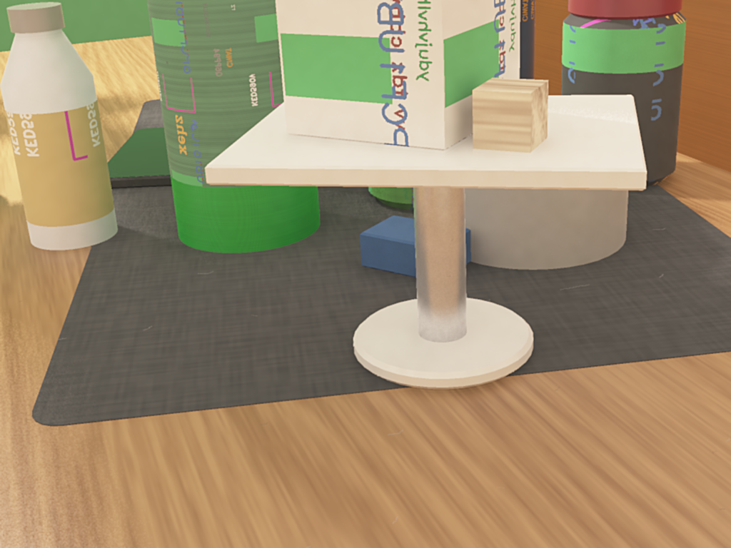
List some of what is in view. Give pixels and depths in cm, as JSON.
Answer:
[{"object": "bottle", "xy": [56, 133], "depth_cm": 56.5}, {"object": "jar", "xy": [632, 66], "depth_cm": 60.5}]

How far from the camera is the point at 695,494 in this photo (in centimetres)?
33.7

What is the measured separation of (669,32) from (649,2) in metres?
0.024

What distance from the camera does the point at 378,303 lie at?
1.624 ft

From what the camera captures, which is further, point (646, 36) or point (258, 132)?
point (646, 36)

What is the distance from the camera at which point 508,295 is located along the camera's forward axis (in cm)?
49.6

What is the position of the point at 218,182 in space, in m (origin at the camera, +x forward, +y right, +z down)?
(0.374, -0.056, -0.035)

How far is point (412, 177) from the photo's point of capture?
1.171ft

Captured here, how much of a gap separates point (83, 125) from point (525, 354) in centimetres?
30.3

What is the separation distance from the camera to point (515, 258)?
1.721ft

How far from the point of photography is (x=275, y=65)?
53.9 cm

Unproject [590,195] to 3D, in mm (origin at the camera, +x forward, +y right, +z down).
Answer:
(514, 118, -41)

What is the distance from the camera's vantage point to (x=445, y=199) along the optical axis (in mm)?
408

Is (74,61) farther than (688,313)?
Yes

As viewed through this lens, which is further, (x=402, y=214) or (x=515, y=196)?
(x=402, y=214)

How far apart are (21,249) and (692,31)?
86.2cm

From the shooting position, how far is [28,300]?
52.4 cm

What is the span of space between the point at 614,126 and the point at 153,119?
58.9 cm
